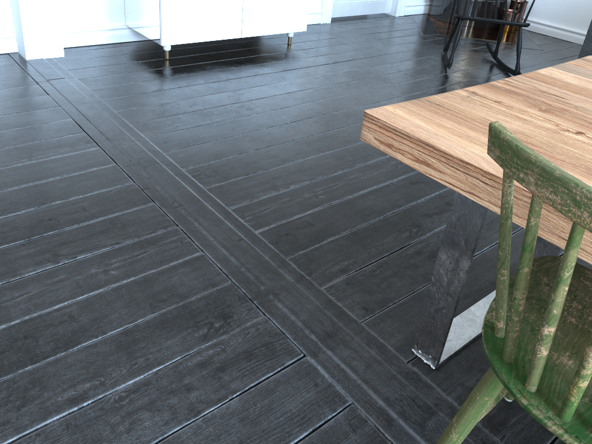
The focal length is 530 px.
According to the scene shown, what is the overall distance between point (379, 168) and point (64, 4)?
235 centimetres

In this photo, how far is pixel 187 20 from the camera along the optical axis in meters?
3.23

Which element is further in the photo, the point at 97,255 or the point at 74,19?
the point at 74,19

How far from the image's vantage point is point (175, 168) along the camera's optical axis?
2.19 meters

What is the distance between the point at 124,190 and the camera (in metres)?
2.02

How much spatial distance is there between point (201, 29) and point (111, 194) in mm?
1769

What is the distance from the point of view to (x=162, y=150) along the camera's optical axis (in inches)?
91.1

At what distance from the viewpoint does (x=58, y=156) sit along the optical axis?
2.18 meters

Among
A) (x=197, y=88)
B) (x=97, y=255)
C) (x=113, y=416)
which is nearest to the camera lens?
(x=113, y=416)

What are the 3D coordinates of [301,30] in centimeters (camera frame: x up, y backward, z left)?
(144, -387, -4)

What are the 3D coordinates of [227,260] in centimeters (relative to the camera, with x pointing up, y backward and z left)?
(-12, -173, 22)

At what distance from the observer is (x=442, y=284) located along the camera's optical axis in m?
1.34

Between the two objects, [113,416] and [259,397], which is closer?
[113,416]

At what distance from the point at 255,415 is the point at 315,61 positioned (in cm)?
286

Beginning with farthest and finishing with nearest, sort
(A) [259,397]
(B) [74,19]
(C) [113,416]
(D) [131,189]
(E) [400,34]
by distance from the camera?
(E) [400,34], (B) [74,19], (D) [131,189], (A) [259,397], (C) [113,416]

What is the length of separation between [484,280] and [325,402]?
750mm

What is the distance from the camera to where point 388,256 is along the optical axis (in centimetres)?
184

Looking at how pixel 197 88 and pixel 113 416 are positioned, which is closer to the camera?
pixel 113 416

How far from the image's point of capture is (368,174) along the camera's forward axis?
2.33 metres

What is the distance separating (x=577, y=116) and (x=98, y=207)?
1540 mm

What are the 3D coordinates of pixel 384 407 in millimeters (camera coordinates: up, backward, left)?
(-442, -1338, -212)

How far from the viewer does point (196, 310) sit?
1538 millimetres

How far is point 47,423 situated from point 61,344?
225 millimetres
